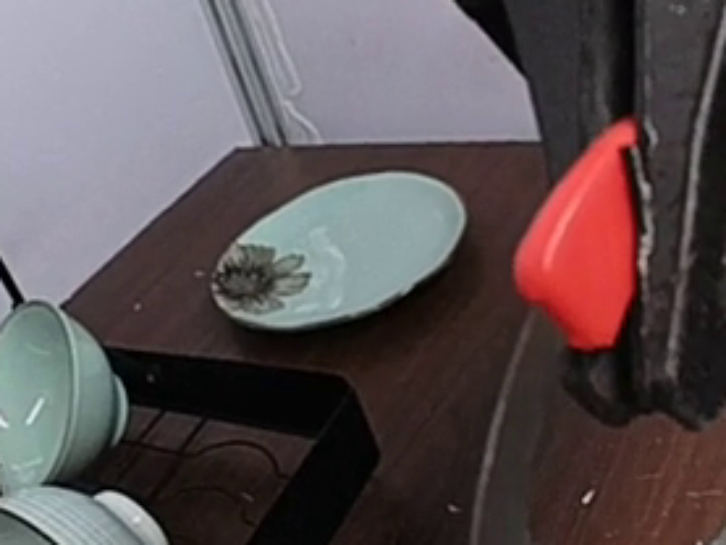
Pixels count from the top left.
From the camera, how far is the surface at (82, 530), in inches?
13.7 inches

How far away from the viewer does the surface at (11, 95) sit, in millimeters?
712 millimeters

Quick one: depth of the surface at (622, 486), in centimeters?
41.5 centimeters

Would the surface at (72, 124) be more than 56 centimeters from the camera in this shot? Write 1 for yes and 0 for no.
1

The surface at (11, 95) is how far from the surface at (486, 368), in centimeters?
47.2 centimeters

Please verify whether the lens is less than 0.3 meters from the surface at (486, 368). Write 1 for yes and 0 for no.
0

